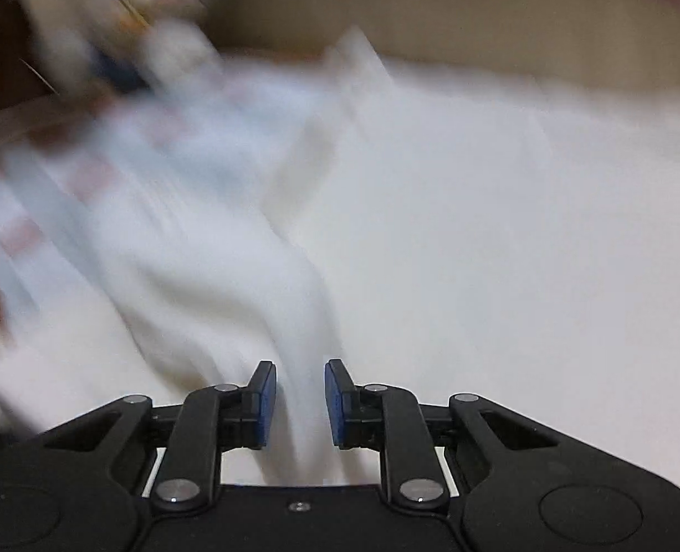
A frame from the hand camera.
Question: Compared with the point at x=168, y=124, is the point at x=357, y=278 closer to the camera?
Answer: yes

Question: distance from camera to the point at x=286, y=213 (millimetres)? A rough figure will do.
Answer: 366 millimetres

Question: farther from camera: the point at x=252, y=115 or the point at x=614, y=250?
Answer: the point at x=252, y=115

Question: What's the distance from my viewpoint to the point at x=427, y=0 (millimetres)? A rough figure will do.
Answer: 449 millimetres

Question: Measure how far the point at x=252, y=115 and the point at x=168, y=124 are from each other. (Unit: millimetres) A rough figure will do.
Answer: 143 millimetres

